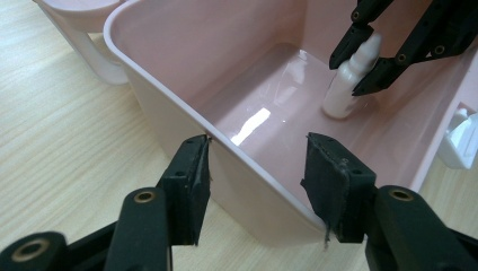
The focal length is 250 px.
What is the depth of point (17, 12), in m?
0.295
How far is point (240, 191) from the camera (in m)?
0.118
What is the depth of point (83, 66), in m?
0.266
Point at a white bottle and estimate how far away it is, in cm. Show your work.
Location: (339, 102)
Edges: (338, 68), (361, 78)
Span in the image = √((361 - 338)² + (78 - 68)²) = 25 px
Actual span ≈ 2.1 cm
Depth = focal length × actual span / span in the image = 250 × 2.1 / 25 = 21.0 cm
